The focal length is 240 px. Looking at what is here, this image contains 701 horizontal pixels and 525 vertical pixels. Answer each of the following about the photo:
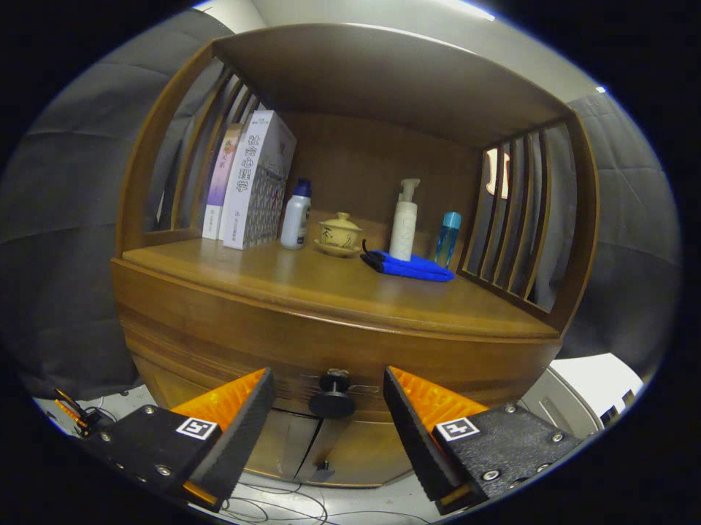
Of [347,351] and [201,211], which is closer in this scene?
[347,351]

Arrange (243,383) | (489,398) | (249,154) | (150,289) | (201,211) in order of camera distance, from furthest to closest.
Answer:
(201,211) > (249,154) > (489,398) > (150,289) > (243,383)

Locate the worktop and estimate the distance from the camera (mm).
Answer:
[309, 284], 238 mm

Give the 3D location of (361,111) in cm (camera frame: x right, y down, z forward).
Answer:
(3.4, -38.9, 43.5)

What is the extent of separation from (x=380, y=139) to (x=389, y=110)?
93 millimetres

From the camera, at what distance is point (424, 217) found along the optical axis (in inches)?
20.53

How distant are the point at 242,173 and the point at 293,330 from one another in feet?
0.847

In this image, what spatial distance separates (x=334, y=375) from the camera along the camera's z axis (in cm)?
18.2

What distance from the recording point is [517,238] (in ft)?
1.094

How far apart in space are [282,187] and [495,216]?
43.2 centimetres

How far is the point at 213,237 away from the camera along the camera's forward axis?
0.348 meters

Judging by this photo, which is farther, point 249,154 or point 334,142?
point 334,142

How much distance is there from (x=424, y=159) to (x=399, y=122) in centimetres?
11.7

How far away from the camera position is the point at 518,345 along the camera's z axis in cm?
19.8

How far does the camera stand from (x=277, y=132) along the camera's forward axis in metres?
0.320

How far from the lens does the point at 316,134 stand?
481 millimetres

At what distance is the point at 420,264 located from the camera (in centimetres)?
38.7

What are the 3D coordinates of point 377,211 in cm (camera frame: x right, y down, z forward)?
(6.0, -13.1, 51.7)

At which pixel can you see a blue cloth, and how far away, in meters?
[415, 267], 0.373 meters

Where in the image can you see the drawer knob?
[331, 397]
